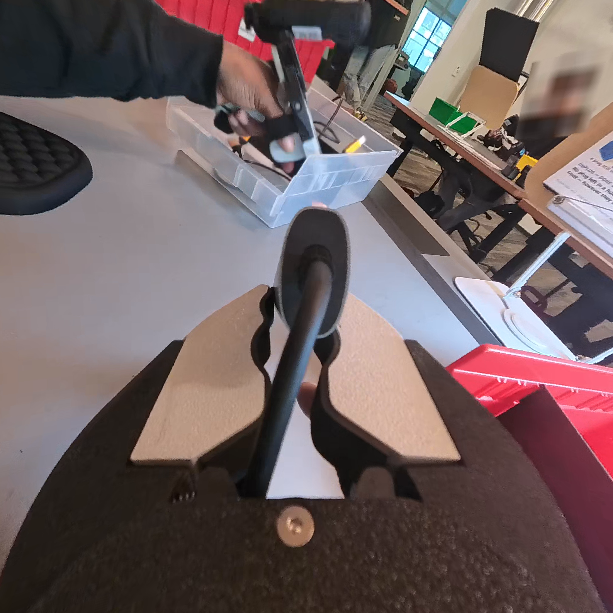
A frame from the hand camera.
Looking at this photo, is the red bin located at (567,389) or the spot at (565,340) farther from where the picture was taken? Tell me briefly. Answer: The more distant is the spot at (565,340).
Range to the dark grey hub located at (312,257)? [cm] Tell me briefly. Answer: Looks like 7.7 centimeters.
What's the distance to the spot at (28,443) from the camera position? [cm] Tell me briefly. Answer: It's about 15.5 centimeters away.
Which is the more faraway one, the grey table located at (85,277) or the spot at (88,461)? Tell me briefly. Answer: Farther: the grey table located at (85,277)
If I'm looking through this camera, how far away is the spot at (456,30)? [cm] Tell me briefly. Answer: Its depth is about 415.6 centimeters.
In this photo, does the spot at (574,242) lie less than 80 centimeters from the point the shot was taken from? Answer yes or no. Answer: no
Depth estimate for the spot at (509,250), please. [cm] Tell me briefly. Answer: 341.6 centimeters from the camera.
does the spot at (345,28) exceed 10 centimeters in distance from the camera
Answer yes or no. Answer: yes
